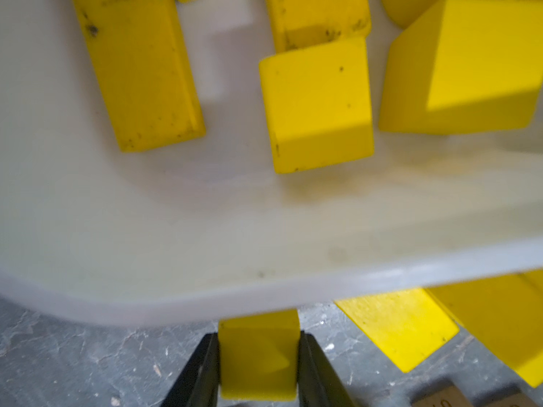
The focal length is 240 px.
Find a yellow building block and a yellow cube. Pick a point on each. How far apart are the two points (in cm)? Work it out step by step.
Yellow building block: pixel (314, 80), depth ≈ 6.7 cm
Yellow cube: pixel (258, 349), depth ≈ 8.3 cm
Offset in the image plane ≈ 7.9 cm
Depth offset = 8.3 - 6.7 = 1.6 cm
Total distance = sqrt(offset in the image plane^2 + depth offset^2) = sqrt(7.9^2 + 1.6^2) = 8.1 cm
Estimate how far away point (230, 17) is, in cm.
8.8
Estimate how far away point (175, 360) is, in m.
0.122
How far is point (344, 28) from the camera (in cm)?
7.6
